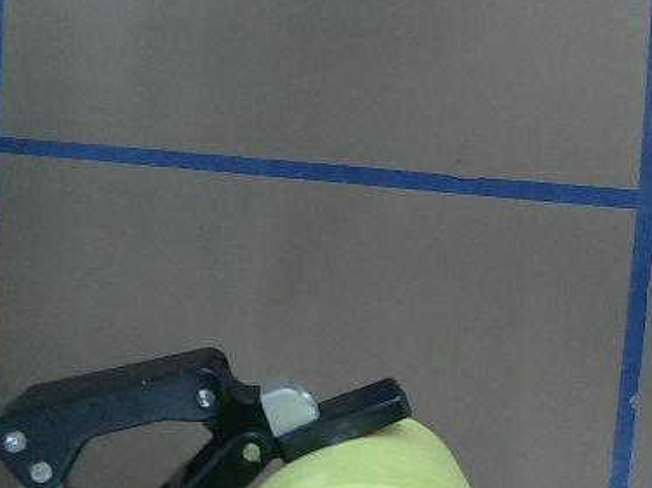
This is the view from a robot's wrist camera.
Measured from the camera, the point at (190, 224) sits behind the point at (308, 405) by 21.6 centimetres.
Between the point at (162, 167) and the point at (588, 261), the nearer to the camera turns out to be the point at (588, 261).
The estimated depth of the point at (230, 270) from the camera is 47.4 centimetres.
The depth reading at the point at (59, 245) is 51.3 centimetres.
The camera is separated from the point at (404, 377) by 44.3 centimetres.
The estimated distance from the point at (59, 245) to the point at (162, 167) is 8.6 centimetres.
